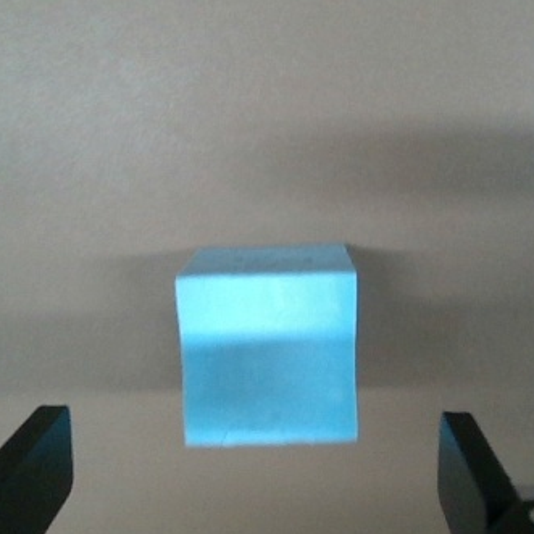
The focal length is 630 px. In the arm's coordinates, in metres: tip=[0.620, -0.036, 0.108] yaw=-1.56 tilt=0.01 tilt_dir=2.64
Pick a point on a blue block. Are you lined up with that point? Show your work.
Blue block: pixel (267, 313)
Going straight down, the gripper lands at: (264, 390)
Error right in the picture ≈ 0.001 m
Error up in the picture ≈ 0.026 m
Picture right, in the arm's axes = (cos(yaw), sin(yaw)) = (cos(-1.56), sin(-1.56)) = (0.011, -1.000)
Picture up, in the arm's axes = (-sin(yaw), cos(yaw)) = (1.000, 0.011)
Move = error right · picture right + error up · picture up = 0.001 · (0.011, -1.000) + 0.026 · (1.000, 0.011) = (0.026, -0.001) m
Goal = tip + move = (0.620, -0.036) + (0.026, -0.001) = (0.646, -0.037) m
Distance to move = √(0.026² + (-0.001)²) = 0.026 m
Lined up (within 0.02 m)? 0.026 ≥ 0.02, so no
